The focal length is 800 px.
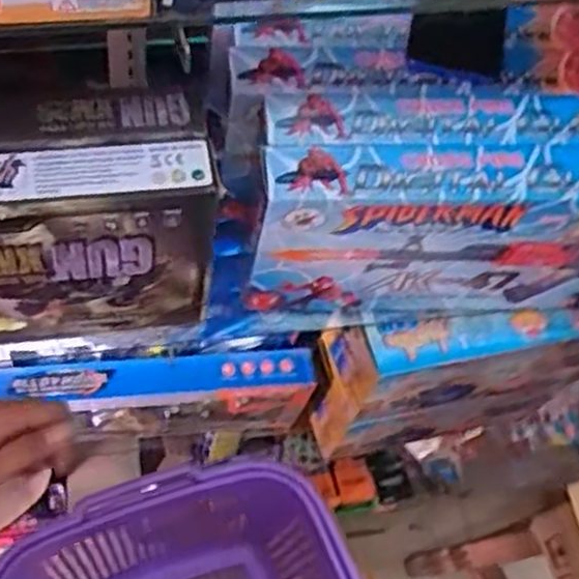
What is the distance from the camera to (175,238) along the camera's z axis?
0.603 meters

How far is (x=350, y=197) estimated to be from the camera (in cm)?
60.4

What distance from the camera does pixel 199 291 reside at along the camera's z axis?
0.672m

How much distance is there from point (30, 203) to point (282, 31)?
256 mm

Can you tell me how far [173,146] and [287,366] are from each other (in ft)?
1.213

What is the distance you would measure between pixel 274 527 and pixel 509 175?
43.2cm

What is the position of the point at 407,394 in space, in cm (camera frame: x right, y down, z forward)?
(11.6, 10.6, 84.4)

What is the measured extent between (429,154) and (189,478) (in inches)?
12.72

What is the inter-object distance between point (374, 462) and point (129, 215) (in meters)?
0.908

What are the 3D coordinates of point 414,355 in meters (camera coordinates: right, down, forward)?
(0.115, 0.062, 0.782)

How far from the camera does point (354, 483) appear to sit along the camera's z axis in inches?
54.49

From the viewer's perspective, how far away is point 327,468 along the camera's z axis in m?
1.359

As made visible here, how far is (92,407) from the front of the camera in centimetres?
86.2

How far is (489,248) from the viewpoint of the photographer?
0.688 m

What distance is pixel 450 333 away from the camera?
802mm

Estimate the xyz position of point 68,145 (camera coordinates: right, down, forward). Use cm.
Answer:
(-16.2, -10.5, 56.9)

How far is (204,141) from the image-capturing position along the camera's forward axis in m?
0.586
